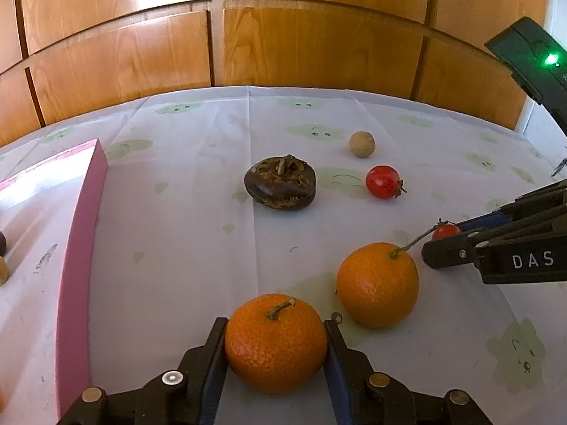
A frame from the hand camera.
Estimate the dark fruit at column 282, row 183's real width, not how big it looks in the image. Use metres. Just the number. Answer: 0.048
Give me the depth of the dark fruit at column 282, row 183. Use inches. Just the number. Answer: 6.8
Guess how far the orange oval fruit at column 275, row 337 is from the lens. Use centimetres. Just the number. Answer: 8.8
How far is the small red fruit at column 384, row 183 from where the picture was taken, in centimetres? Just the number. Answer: 19.3
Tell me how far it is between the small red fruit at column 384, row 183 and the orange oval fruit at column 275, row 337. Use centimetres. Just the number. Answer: 15.7
